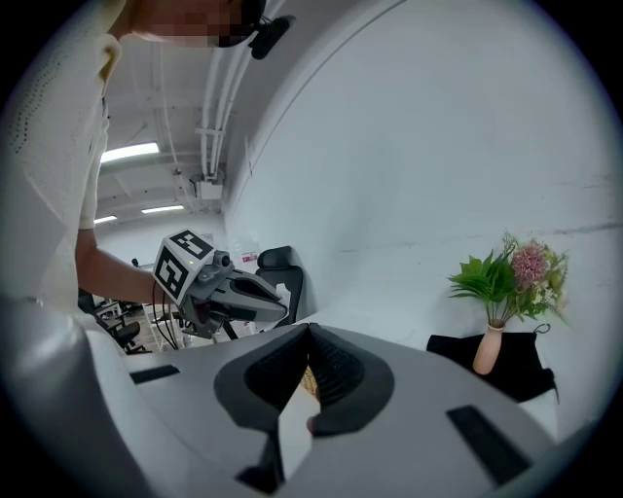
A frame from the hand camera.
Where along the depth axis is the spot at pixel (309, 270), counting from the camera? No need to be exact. Roughly 90 cm.
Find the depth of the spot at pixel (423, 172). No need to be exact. Roughly 35 cm.
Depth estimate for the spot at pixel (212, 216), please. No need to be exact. Roughly 458 cm.
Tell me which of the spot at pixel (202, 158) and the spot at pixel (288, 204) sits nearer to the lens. The spot at pixel (288, 204).
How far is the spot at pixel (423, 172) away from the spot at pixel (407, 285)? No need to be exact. Roughly 36 cm.
